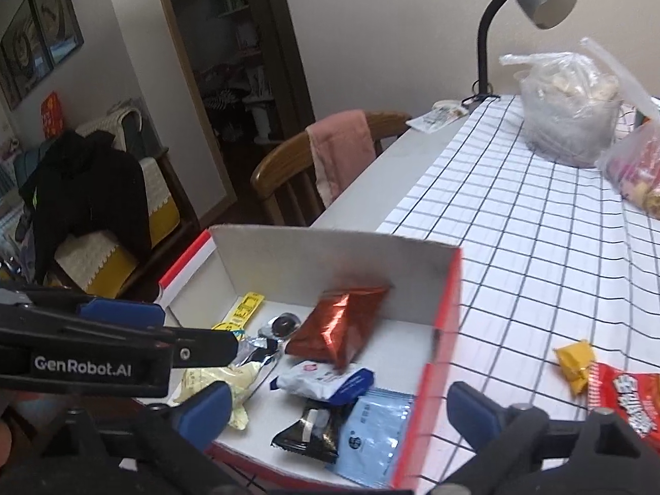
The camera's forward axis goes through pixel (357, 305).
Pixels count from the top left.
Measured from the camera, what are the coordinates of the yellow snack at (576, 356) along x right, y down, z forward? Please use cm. 21.8, 5.4, 30.1
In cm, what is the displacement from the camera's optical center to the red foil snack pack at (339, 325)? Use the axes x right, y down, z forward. -0.3, 2.4, 34.1
